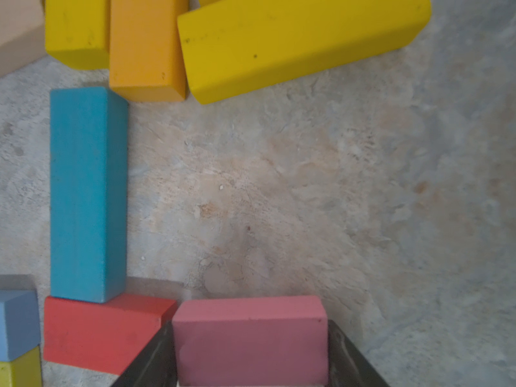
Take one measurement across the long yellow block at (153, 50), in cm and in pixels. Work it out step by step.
Actual span ~ 3.1 cm
Endpoints: (110, 49), (181, 51)
Span in the image = sqrt((181 - 110)**2 + (51 - 49)**2) = 71 px
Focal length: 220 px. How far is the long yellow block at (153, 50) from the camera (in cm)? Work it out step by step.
Distance = focal length * actual span / span in the image = 220 * 3.1 / 71 = 9.6 cm
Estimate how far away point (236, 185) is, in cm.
10.2
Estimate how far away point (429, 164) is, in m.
0.09
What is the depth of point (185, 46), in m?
0.09
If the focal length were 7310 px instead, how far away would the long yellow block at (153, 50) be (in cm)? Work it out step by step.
Distance = focal length * actual span / span in the image = 7310 * 3.1 / 71 = 319.2 cm
